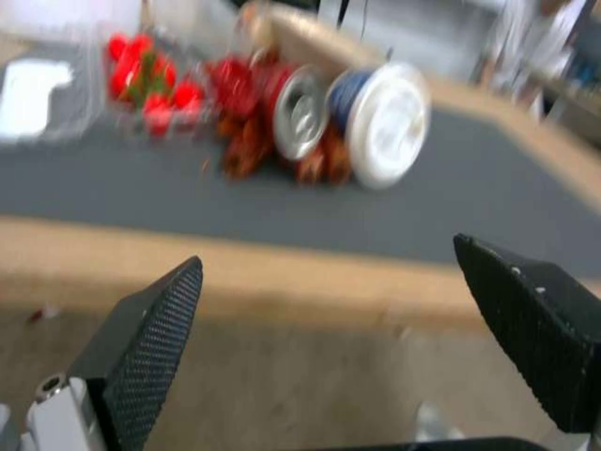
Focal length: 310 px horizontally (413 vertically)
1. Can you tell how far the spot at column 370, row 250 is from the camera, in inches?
~9.8 inches
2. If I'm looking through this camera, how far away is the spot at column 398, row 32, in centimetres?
~280.9 centimetres
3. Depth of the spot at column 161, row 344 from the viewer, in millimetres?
~90 millimetres
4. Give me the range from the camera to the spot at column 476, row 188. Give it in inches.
~15.1 inches
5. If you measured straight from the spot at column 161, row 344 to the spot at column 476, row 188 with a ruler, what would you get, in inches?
~15.7 inches
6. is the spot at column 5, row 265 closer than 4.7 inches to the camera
Nope
